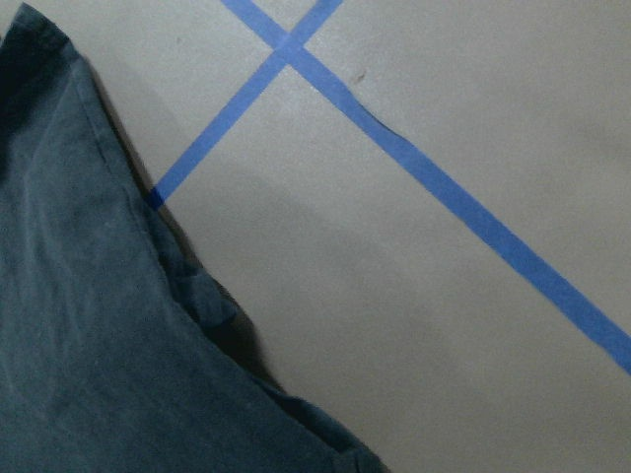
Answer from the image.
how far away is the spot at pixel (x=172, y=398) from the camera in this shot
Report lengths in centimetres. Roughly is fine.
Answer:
Approximately 20 cm.
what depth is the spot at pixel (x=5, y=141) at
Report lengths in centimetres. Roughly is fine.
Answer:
Approximately 25 cm.
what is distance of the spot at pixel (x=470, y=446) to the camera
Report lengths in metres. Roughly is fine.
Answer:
Approximately 0.17 m.
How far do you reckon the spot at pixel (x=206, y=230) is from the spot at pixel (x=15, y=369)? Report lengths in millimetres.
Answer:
Approximately 124 mm.
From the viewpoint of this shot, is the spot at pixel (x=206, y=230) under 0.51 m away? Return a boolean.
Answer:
True
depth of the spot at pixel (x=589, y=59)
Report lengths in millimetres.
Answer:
Approximately 176 mm.
